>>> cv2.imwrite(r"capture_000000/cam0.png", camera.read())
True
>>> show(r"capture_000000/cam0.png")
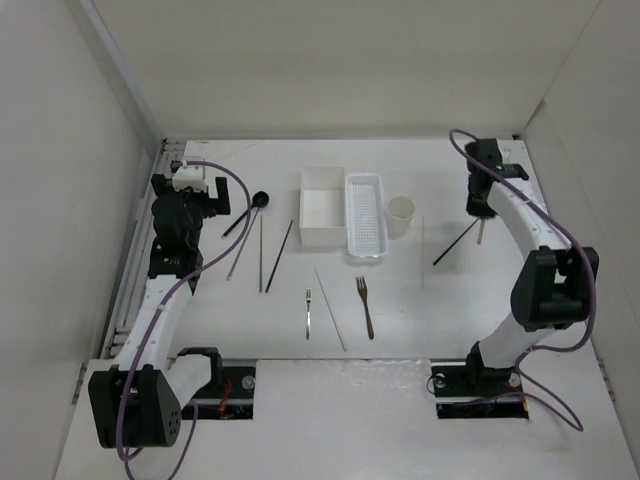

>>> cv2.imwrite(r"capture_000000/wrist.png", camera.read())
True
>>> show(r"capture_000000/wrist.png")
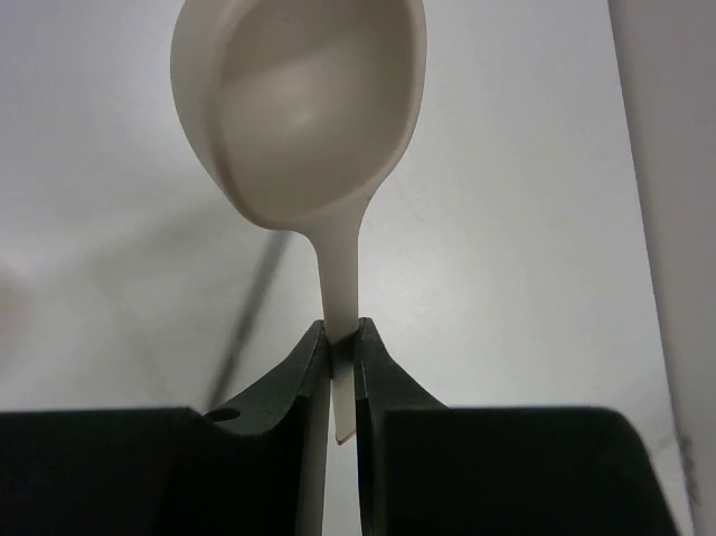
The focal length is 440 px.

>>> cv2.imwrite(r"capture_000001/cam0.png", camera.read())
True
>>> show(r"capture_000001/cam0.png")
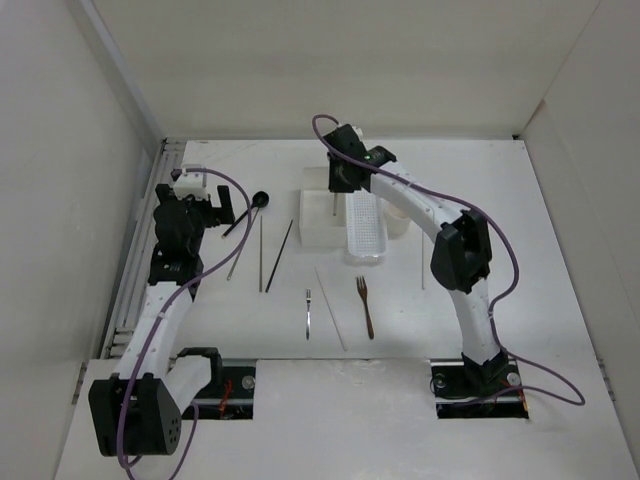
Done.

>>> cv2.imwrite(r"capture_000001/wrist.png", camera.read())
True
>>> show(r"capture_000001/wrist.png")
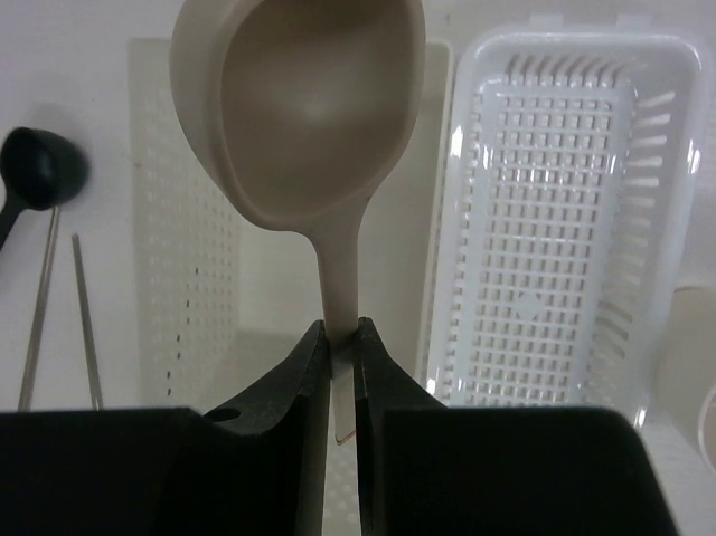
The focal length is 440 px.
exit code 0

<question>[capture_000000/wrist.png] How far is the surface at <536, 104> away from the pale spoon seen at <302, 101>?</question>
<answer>approximately 237 mm</answer>
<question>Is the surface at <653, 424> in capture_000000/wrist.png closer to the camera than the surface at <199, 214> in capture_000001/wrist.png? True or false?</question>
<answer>false</answer>
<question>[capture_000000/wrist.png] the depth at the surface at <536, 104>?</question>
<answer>approximately 289 mm</answer>
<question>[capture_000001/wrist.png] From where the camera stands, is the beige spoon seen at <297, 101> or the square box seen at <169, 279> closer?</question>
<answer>the beige spoon</answer>
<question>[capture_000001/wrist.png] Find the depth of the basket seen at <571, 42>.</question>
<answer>approximately 193 mm</answer>
